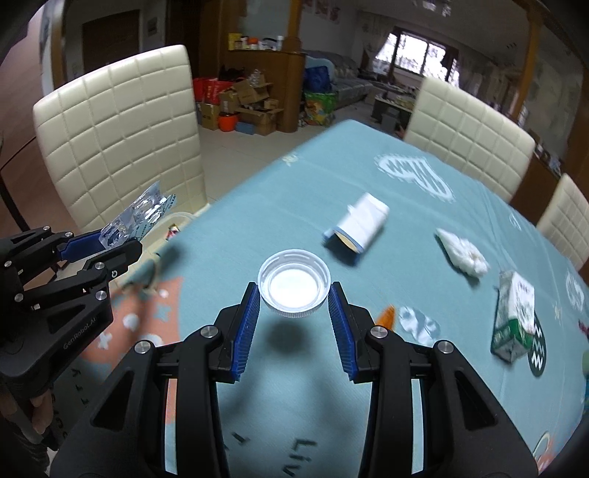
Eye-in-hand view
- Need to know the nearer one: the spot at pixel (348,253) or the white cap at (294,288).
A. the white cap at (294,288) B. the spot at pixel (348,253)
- A. the white cap at (294,288)
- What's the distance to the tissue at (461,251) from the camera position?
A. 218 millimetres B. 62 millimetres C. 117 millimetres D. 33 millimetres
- A. 218 millimetres
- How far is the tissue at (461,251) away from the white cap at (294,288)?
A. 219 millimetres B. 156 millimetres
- A. 219 millimetres
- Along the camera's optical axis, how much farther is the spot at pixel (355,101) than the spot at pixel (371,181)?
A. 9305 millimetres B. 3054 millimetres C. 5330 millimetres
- B. 3054 millimetres
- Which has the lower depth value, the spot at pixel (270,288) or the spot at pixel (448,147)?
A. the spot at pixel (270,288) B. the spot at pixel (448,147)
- A. the spot at pixel (270,288)
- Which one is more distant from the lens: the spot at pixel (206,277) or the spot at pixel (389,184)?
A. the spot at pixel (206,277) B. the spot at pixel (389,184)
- B. the spot at pixel (389,184)
